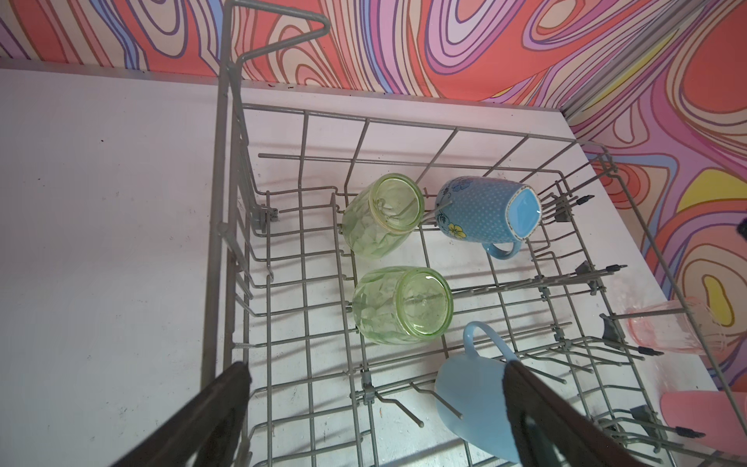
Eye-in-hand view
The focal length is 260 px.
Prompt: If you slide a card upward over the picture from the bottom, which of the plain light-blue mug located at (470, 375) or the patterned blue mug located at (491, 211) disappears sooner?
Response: The plain light-blue mug

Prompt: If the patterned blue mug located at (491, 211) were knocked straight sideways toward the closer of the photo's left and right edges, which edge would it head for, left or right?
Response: Right

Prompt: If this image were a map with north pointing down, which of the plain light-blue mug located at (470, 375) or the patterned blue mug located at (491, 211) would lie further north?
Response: The plain light-blue mug

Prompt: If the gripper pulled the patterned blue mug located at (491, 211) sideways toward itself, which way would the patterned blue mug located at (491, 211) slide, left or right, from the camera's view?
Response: Left

